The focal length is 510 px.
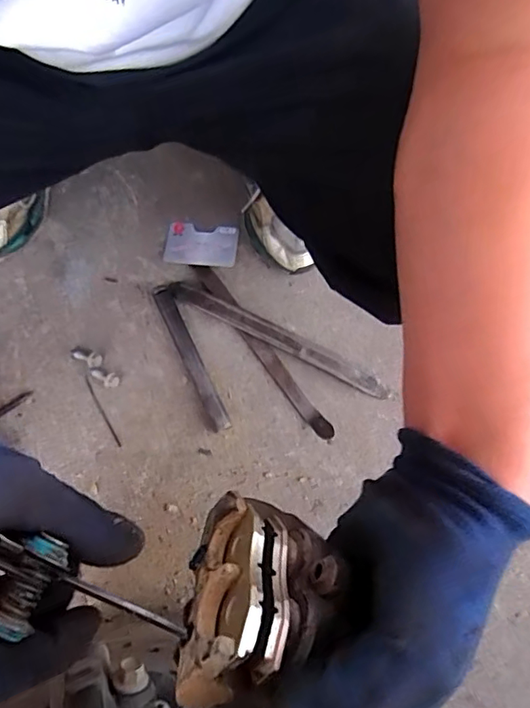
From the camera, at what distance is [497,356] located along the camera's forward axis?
8.68 inches

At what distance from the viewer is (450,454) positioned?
21.4 cm

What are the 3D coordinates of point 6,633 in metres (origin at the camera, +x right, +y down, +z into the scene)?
(-0.091, 0.098, 0.181)

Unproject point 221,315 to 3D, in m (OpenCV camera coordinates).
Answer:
(-0.051, -0.045, 0.598)

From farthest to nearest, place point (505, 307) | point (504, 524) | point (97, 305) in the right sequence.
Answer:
point (97, 305)
point (505, 307)
point (504, 524)

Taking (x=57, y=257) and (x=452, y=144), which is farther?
(x=57, y=257)

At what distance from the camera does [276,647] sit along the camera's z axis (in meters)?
0.198

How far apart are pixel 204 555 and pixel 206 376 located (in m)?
0.347

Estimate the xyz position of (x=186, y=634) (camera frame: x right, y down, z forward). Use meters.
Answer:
(-0.033, 0.116, 0.213)

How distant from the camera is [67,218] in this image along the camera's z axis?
64.5cm

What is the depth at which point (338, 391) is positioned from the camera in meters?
0.583

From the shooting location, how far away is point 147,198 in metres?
0.646

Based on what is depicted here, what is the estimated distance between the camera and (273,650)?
0.197 meters

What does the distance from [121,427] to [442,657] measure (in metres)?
0.468

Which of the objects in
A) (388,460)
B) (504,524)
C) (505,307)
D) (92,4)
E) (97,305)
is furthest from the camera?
(97,305)

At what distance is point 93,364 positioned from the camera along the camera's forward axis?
0.587 metres

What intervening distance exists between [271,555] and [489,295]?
151 mm

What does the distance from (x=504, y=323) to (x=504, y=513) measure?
0.079 metres

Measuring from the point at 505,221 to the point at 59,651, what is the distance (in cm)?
25.3

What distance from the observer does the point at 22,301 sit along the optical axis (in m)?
0.620

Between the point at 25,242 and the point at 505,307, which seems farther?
the point at 25,242

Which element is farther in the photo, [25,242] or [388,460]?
[25,242]

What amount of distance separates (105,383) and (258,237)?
24.5 centimetres
